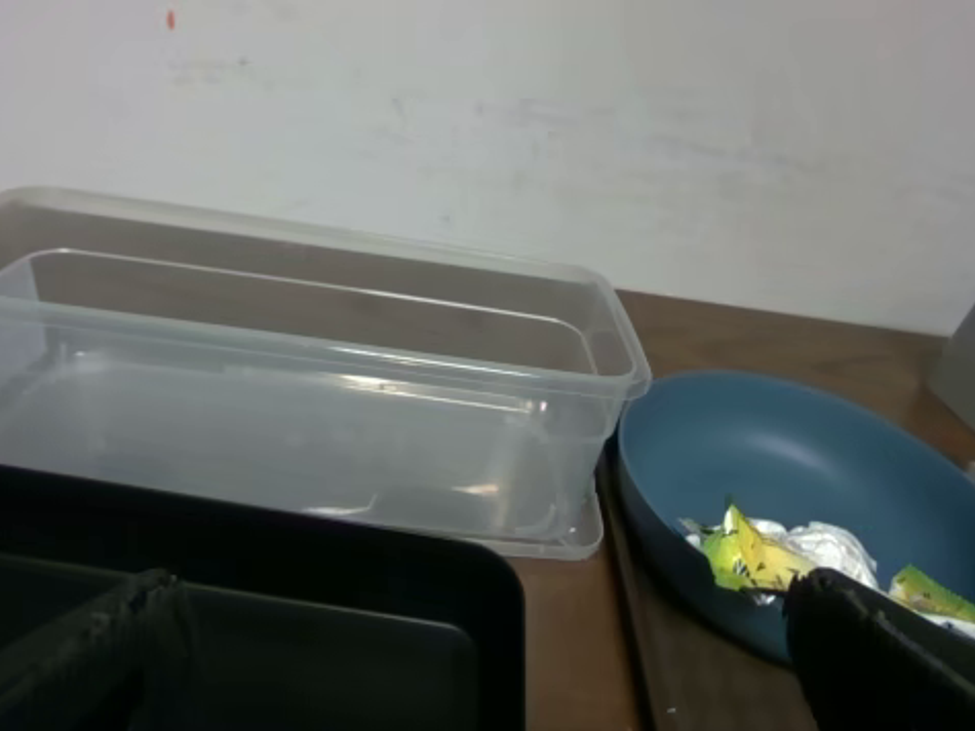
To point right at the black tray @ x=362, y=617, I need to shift 5 cm left and 14 cm down.
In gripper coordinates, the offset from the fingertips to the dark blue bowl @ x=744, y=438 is 16 cm right, 15 cm down and 28 cm forward.
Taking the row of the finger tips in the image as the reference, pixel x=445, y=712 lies below it.
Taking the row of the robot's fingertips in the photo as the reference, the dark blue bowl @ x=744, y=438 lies above it.
